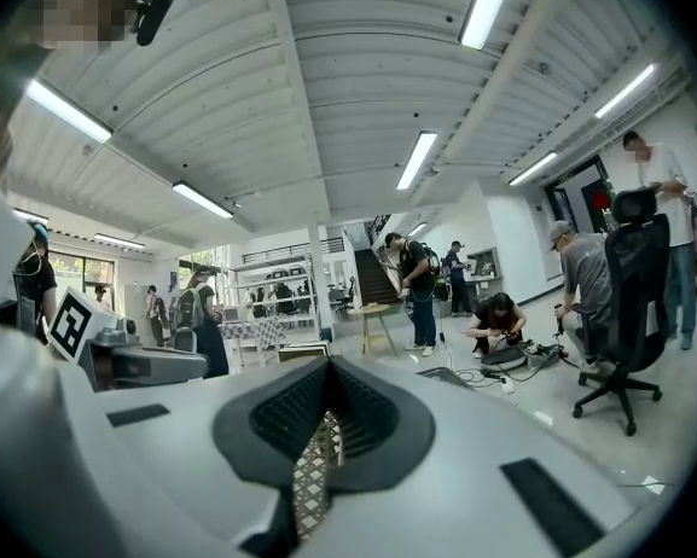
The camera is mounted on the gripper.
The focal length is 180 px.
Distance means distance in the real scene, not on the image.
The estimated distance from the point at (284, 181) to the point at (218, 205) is 3.6 ft.
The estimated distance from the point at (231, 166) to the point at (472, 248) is 15.9 ft.
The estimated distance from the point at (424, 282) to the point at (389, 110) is 6.8 ft.
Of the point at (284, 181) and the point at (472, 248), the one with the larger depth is the point at (472, 248).
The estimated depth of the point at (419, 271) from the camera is 6.9 ft.
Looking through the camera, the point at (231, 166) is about 6.1 ft away.
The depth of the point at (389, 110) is 5.1 ft.
